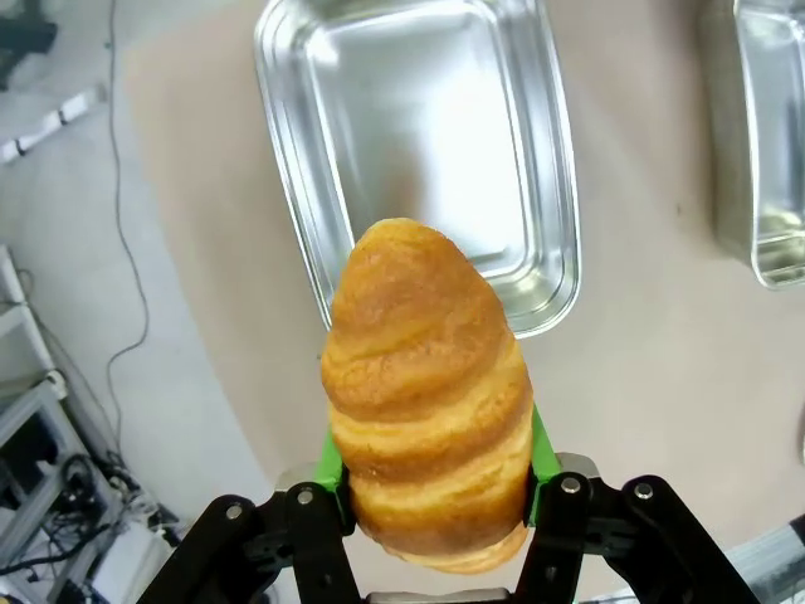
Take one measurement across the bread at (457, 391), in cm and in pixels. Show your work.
Actual size: about 5.0 cm
Opposite edges: (330, 413), (528, 379)
Apparent size = sqrt((528 - 330)^2 + (413 - 379)^2) = 201 px
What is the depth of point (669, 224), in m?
0.25
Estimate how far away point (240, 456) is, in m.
1.50
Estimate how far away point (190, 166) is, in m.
0.24
